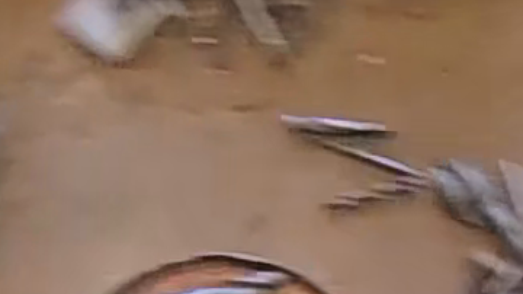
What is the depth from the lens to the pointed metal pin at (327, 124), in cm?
56.9
